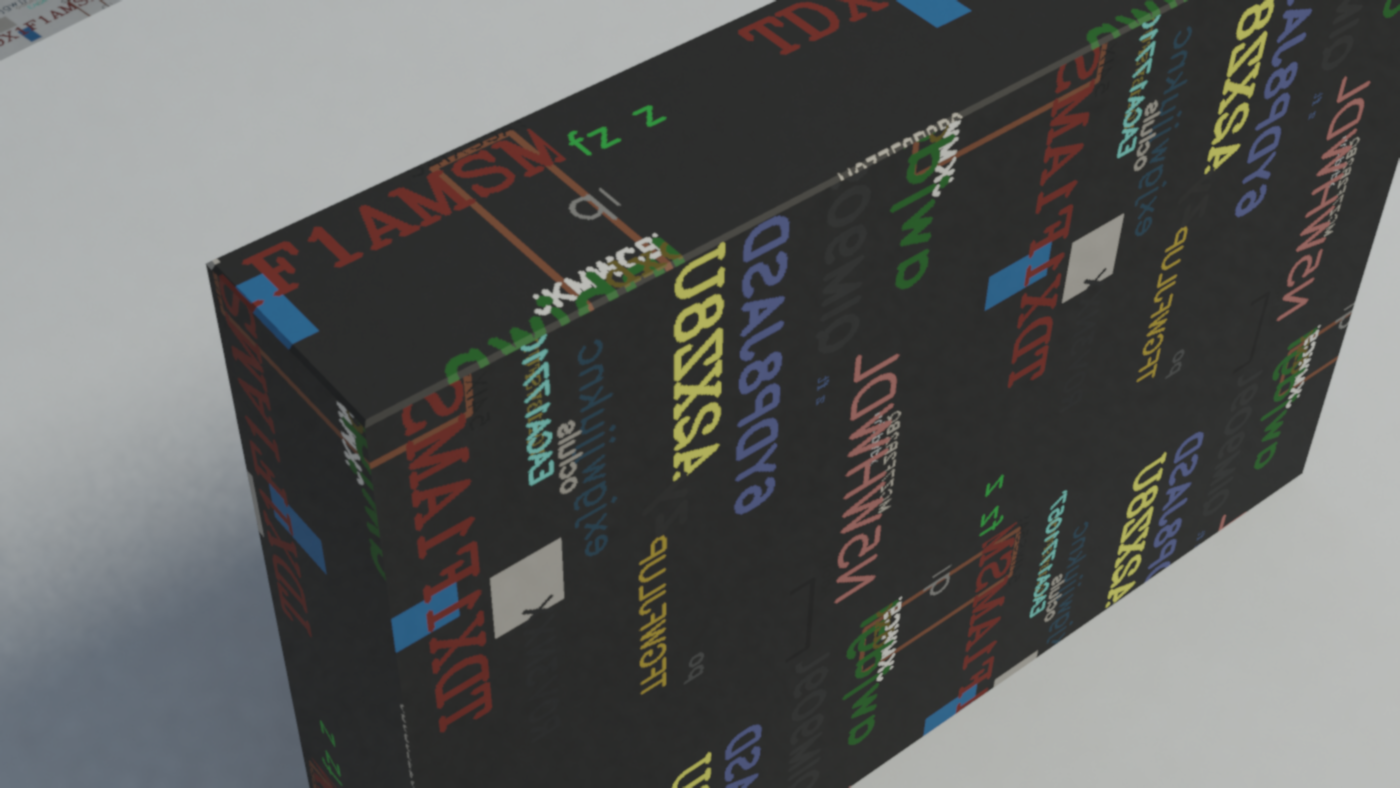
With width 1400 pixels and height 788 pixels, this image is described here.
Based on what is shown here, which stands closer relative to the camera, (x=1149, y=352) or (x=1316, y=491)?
(x=1149, y=352)

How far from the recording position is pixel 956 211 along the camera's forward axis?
400mm

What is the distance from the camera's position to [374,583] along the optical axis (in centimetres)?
35.7

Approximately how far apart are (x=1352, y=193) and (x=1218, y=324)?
0.152ft

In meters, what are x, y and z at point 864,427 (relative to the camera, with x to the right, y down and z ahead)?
(0.033, 0.007, 0.424)

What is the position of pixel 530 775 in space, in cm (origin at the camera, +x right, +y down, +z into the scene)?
(-3.3, 7.4, 41.7)

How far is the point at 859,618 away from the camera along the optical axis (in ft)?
1.541

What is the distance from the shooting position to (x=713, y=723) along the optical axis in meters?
0.454

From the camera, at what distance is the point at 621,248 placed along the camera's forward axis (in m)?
0.356

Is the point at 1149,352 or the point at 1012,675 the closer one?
the point at 1149,352

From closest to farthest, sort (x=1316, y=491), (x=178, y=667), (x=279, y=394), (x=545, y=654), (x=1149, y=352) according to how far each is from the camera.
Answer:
(x=279, y=394)
(x=545, y=654)
(x=1149, y=352)
(x=178, y=667)
(x=1316, y=491)

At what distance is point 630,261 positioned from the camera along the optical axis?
0.354 m

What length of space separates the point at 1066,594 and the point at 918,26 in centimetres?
18.6

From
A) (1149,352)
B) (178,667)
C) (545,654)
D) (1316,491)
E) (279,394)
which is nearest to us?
(279,394)

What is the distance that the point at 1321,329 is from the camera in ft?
1.786

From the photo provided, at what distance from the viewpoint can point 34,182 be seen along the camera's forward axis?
0.678m

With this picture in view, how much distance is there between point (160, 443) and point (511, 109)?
0.178 metres

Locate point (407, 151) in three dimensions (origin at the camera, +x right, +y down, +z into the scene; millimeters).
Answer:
(-94, -78, 691)

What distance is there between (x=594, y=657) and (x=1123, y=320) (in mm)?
145

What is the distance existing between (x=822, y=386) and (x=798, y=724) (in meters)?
0.106

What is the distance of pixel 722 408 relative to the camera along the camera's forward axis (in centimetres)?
38.7

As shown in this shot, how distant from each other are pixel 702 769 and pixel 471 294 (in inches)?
6.11
